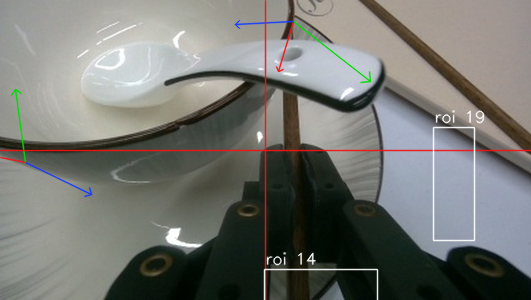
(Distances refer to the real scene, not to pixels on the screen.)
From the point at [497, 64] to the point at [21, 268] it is 12 in.
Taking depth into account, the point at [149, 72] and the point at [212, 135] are 3 in apart.
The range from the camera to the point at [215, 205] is 5 in.
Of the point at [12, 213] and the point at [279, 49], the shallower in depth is the point at [279, 49].
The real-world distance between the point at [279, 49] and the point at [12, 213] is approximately 5 in.
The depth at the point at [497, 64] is 8 in.
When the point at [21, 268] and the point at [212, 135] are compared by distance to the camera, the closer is the point at [212, 135].
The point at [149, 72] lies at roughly 5 in from the camera.
